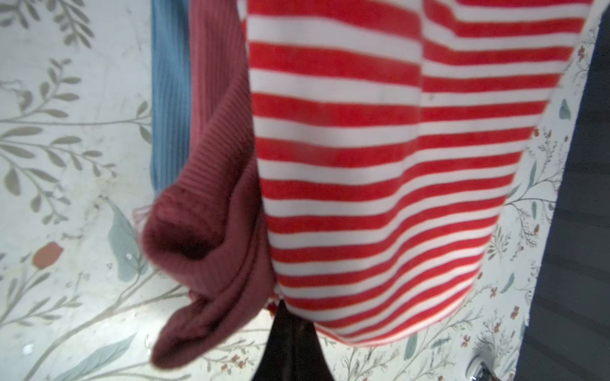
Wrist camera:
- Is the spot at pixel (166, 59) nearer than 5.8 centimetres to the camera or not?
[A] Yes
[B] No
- B
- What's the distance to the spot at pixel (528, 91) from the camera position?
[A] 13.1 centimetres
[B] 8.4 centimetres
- B
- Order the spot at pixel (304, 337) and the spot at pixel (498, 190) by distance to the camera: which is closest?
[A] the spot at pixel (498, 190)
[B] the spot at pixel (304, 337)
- B
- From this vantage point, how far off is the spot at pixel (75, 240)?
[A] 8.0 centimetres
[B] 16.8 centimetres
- A
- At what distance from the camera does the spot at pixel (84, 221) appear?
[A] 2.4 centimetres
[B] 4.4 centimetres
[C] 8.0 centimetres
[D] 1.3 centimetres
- C
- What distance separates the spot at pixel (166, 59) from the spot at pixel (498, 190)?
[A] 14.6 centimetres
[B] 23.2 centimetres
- A
